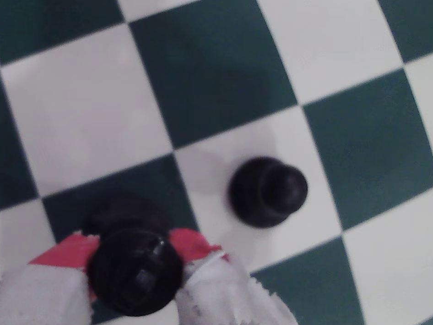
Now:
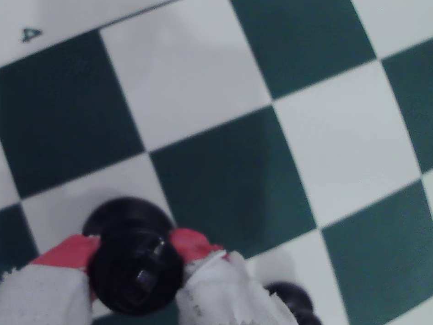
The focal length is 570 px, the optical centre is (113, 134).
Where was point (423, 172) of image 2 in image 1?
[405, 62]
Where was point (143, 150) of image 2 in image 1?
[123, 22]
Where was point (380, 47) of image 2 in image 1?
out of view
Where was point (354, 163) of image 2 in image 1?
[333, 45]
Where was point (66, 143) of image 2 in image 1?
[48, 14]
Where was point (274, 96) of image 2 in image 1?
out of view
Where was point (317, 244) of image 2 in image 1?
[299, 120]
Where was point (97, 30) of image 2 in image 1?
out of view
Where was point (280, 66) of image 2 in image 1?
out of view
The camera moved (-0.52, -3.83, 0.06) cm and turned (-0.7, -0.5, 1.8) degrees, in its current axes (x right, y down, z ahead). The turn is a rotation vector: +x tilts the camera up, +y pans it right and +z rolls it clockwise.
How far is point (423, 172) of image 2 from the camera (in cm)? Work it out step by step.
In image 1: (405, 62)
Lens distortion: too large to triangulate
Estimated depth ≈ 14.8 cm
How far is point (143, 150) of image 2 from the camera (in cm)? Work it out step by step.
In image 1: (123, 22)
Lens distortion: small
Without the rotation = (123, 22) rotated by (0.7, 0.5, -1.8) degrees = (124, 14)
Parallax in y = 14 − 150 = -136 px
Pixels from centre = 14 − 134 = -120 px
Depth = (focal length × move down − pixels from centre × move ahead) / parallax = (570 × (-3.83) − (-120) × 0.06) / (-136) = (-2183.1 − (-7.2)) / (-136) = -2175.9 / (-136) = 16.0 cm
